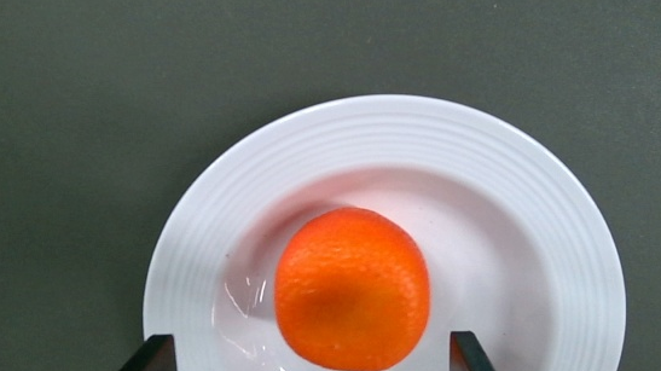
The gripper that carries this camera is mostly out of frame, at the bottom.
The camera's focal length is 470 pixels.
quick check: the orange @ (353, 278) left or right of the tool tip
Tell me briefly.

Right!

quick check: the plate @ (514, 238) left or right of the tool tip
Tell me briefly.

Right!

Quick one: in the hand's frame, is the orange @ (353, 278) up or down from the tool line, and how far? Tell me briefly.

Shift 2.6 cm up to line up.

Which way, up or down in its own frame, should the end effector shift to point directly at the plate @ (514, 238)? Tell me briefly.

Move the gripper up.

